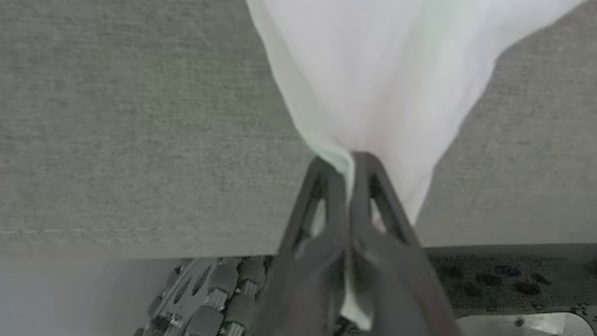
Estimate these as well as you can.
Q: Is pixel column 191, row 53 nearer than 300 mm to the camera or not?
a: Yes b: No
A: a: Yes
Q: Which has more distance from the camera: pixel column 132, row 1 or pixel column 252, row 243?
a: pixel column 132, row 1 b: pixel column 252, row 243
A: b: pixel column 252, row 243
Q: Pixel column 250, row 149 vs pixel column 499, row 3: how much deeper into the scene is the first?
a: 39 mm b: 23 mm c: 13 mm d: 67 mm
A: a: 39 mm
